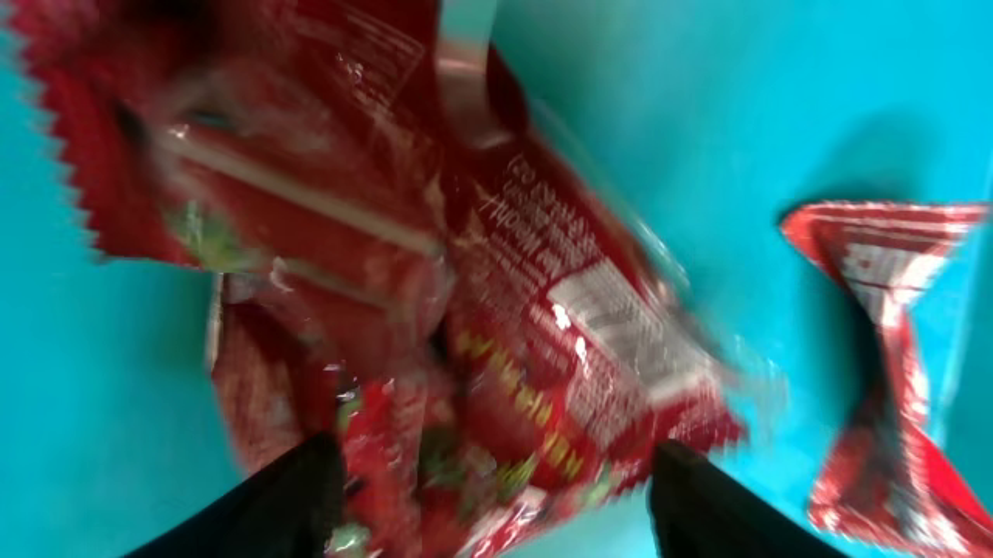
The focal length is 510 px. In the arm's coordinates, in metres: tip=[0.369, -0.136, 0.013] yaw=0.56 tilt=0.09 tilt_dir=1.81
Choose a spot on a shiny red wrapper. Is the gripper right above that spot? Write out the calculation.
Shiny red wrapper: pixel (894, 498)
Where the gripper would land: (493, 458)
Error right in the picture ≈ 0.088 m
Error up in the picture ≈ -0.016 m
Picture right, in the arm's axes = (cos(yaw), sin(yaw)) = (cos(0.56), sin(0.56)) = (0.847, 0.531)
Picture up, in the arm's axes = (-sin(yaw), cos(yaw)) = (-0.531, 0.847)
Move = error right · picture right + error up · picture up = 0.088 · (0.847, 0.531) + (-0.016) · (-0.531, 0.847) = (0.083, 0.033) m
Target = tip + move = (0.369, -0.136) + (0.083, 0.033) = (0.452, -0.103) m
Length of the move = √(0.083² + 0.033²) = 0.089 m
Lined up (within 0.02 m)? 0.089 ≥ 0.02, so no
